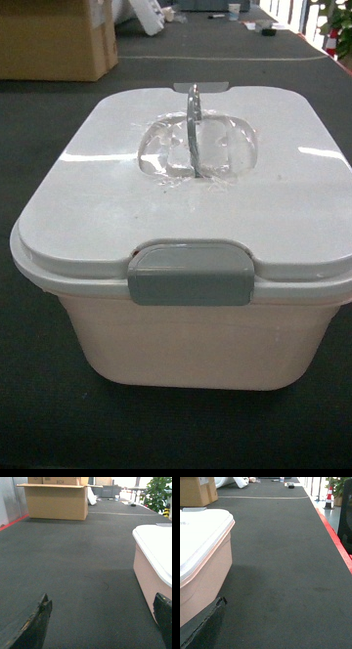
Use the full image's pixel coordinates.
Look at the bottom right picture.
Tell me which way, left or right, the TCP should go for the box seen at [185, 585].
left

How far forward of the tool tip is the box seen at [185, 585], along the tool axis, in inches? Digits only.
4.3

